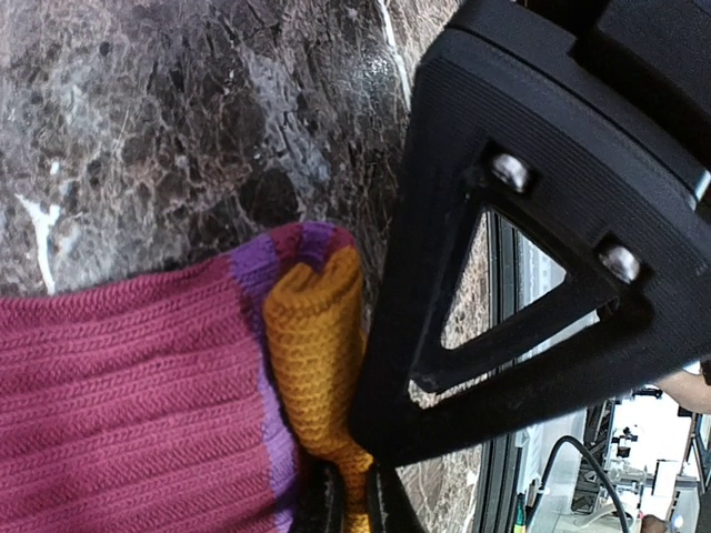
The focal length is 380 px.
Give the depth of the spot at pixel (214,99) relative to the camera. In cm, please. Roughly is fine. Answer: The depth is 7 cm.
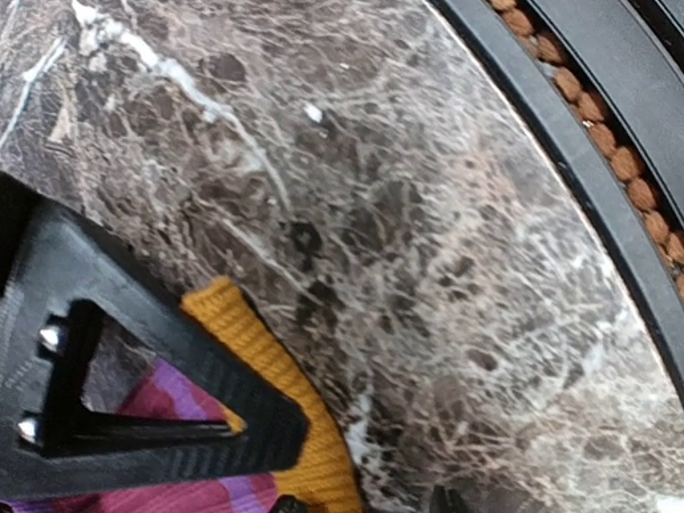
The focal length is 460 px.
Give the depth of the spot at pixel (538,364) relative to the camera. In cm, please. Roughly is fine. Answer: The depth is 10 cm.
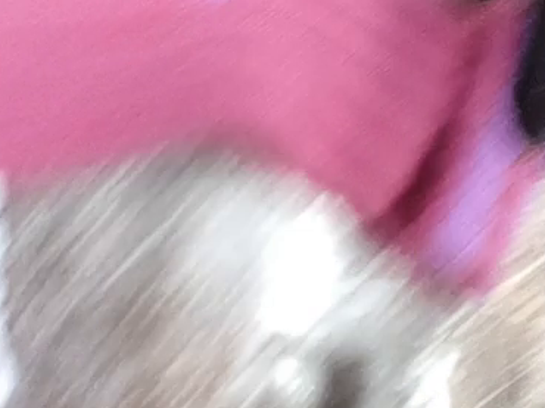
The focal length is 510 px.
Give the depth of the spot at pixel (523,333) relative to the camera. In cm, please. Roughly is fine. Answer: The depth is 14 cm.
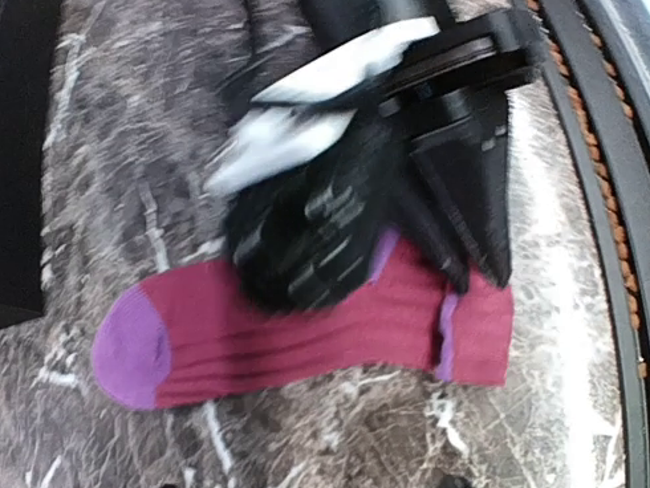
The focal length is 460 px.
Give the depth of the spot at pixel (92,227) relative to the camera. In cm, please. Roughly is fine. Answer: The depth is 27 cm.
